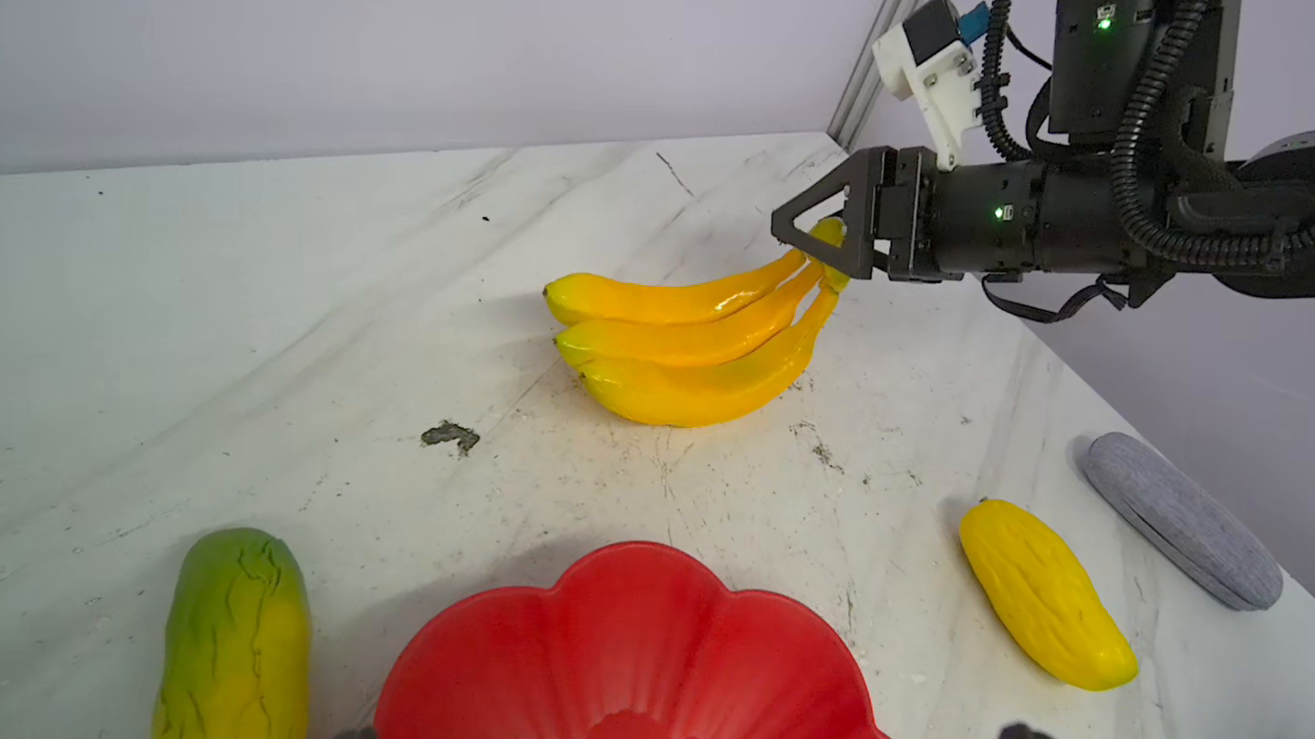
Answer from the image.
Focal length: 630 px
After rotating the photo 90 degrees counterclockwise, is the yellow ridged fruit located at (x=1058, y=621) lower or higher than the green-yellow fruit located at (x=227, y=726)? higher
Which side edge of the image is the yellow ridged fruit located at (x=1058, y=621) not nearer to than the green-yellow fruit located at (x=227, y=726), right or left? left
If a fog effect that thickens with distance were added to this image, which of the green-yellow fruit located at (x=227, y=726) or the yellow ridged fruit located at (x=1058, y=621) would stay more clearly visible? the green-yellow fruit
